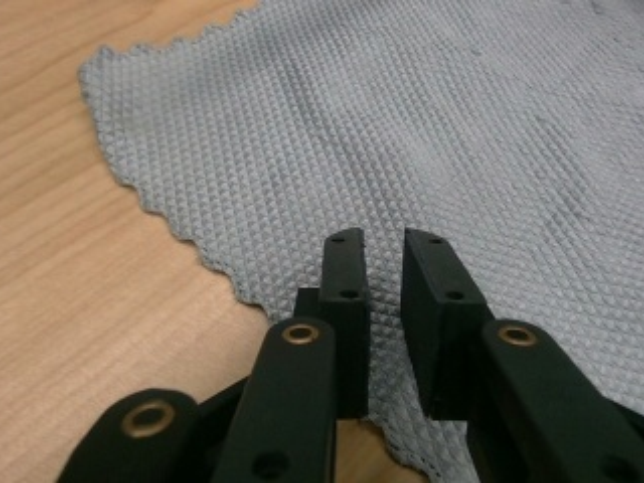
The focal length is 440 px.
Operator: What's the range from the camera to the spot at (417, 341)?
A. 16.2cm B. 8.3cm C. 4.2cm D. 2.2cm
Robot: B
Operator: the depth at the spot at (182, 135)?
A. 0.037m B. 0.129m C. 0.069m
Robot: B
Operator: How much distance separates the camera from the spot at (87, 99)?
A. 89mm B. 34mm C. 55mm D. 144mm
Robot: D
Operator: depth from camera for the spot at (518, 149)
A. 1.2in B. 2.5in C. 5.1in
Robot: C
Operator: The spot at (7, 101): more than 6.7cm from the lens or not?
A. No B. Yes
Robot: B
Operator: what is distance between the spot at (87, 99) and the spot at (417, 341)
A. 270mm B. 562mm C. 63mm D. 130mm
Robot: D
